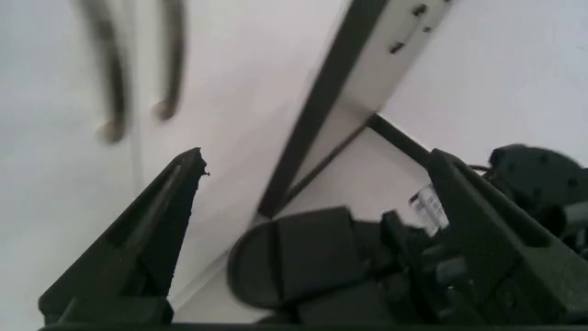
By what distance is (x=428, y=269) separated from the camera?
233mm

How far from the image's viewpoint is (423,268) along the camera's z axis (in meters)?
0.235
